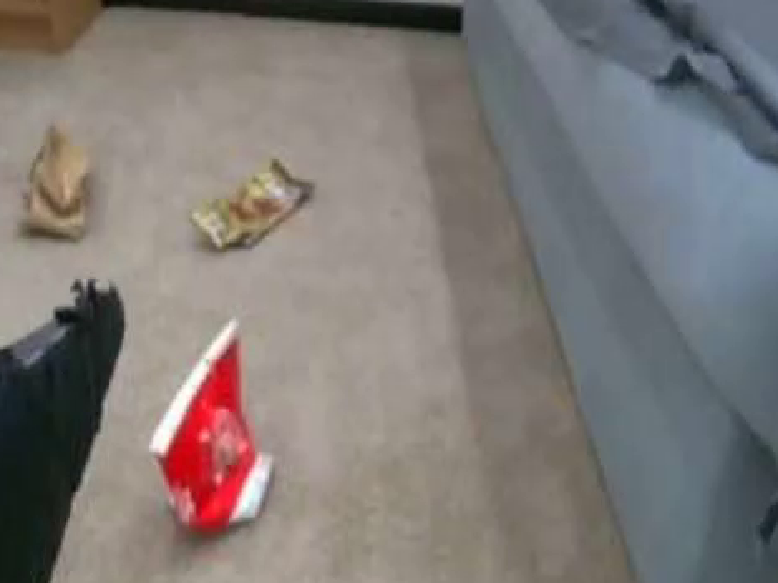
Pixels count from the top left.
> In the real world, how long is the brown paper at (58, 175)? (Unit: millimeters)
144 mm
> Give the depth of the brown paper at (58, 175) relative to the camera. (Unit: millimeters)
1040 mm
